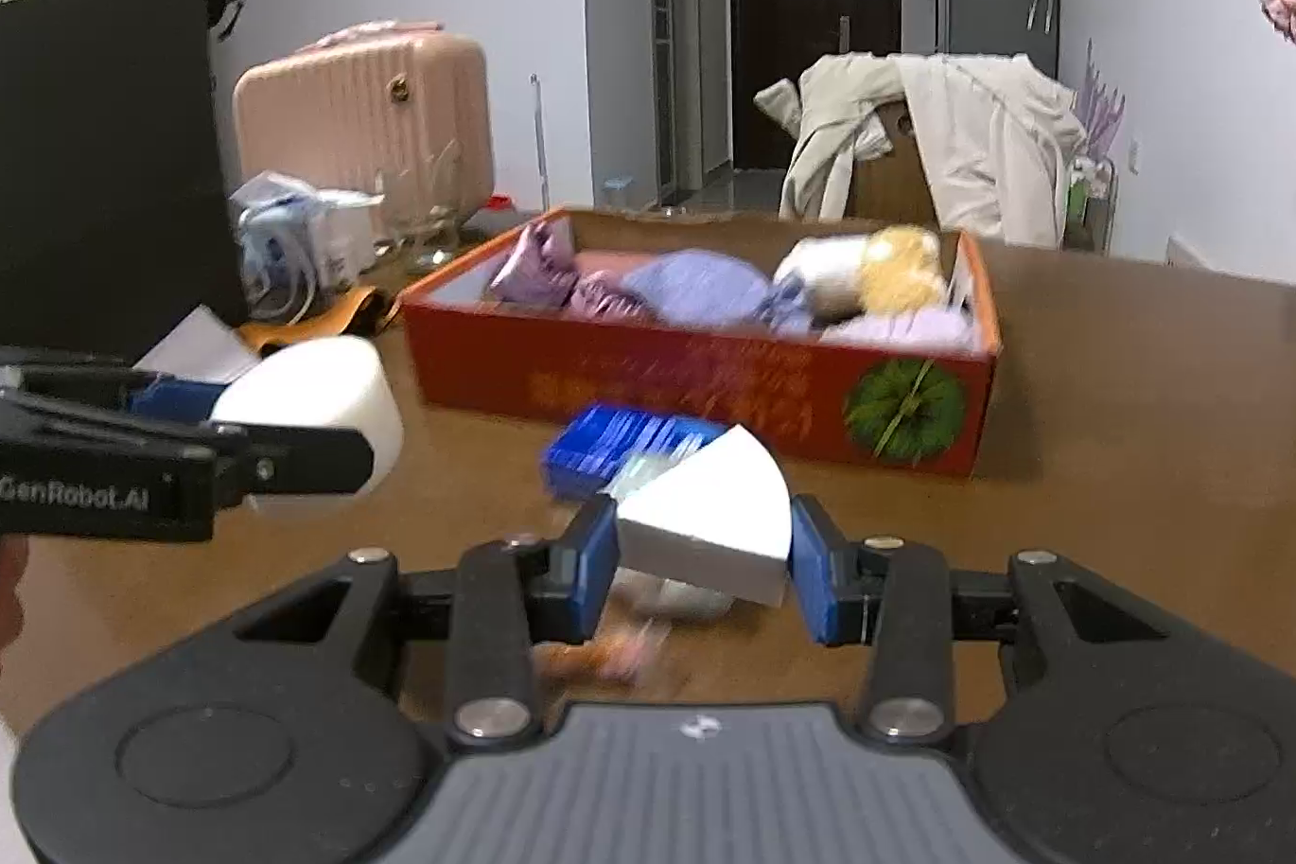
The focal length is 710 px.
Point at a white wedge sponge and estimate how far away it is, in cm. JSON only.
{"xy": [716, 529], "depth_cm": 14.1}
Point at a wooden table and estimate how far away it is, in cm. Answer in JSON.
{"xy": [1175, 420], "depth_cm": 36.6}
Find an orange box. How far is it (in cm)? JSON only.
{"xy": [702, 373], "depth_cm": 34.0}
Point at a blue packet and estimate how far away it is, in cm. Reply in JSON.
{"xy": [621, 439], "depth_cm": 32.5}
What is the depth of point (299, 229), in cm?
59.5
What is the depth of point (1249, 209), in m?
0.95
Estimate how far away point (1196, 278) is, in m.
0.61
